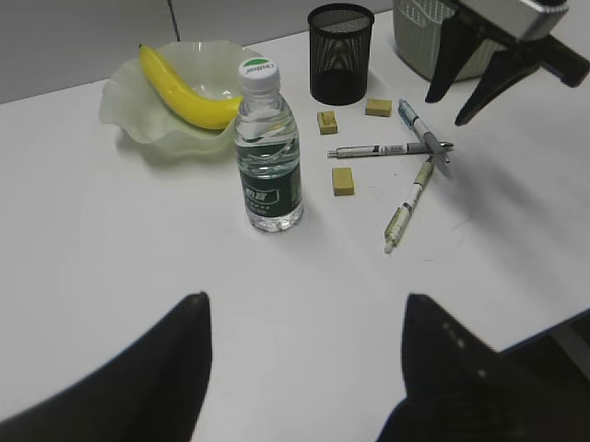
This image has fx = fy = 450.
[request] Between the spot at (98,354) and the spot at (256,257), which is at greater depth?
[reply] The spot at (256,257)
[request] Measure how far the spot at (98,354) and the spot at (145,254) are from each other.
[reply] 10.2 cm
[request] Depth check: which is nearer the camera, the spot at (145,254) or the spot at (171,179)?
[reply] The spot at (145,254)
